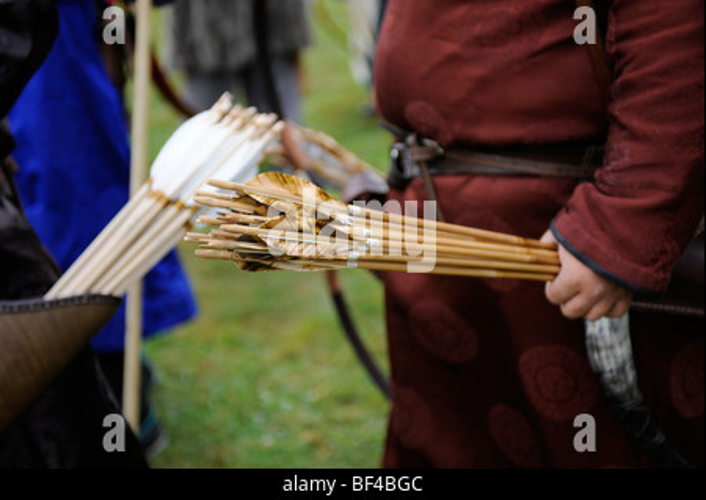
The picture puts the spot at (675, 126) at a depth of one hundred fifty-six centimetres.
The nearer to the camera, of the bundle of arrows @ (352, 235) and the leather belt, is the bundle of arrows.
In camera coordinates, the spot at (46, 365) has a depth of one hundred fifty-seven centimetres.
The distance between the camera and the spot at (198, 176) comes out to one hundred sixty-five centimetres.
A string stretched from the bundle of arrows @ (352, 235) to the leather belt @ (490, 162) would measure thirty-two centimetres.
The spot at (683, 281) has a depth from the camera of one hundred seventy-two centimetres.
